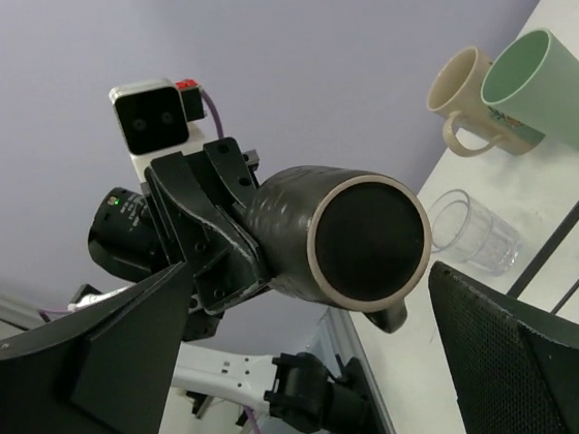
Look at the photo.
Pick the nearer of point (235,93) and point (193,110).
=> Point (193,110)
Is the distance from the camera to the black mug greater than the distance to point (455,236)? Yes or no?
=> No
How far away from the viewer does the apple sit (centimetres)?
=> No apple in view
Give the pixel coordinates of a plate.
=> Not in view
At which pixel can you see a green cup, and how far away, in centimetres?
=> (552,88), 37.2 centimetres
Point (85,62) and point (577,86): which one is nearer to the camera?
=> Point (577,86)
